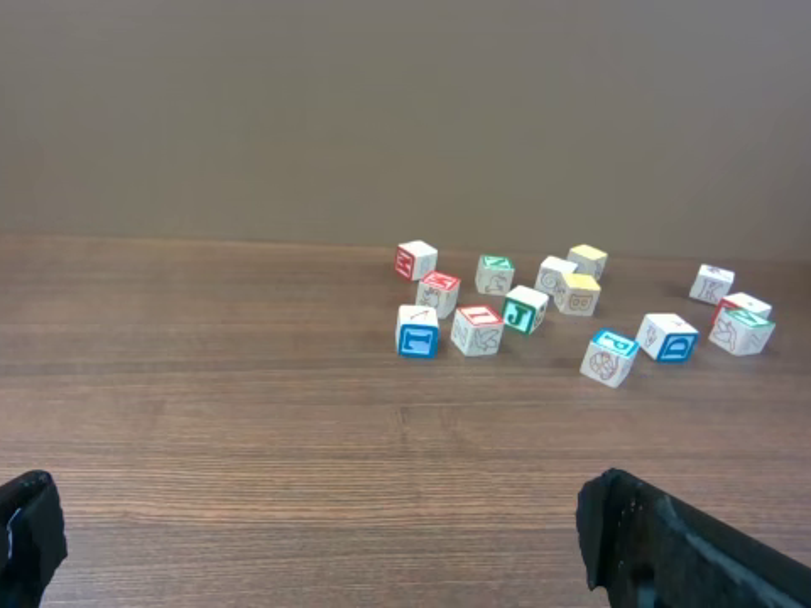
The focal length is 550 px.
[INFO] measured fingertip distance to the red drawing at x=602, y=362: 391 mm
[INFO] approach-axis distance from the fingertips to the white cube at x=477, y=321: 319 mm
[INFO] L/R of the white cube at x=477, y=321 w.r.t. gripper: Right
